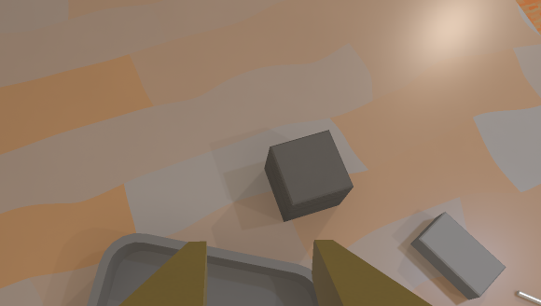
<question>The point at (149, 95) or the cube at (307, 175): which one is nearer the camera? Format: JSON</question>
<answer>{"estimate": "cube at (307, 175)"}</answer>
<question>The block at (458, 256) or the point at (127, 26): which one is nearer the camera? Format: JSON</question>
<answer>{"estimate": "block at (458, 256)"}</answer>
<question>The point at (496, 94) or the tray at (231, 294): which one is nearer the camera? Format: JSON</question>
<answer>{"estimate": "tray at (231, 294)"}</answer>
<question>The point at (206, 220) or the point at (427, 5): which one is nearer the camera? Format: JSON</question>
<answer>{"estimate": "point at (206, 220)"}</answer>
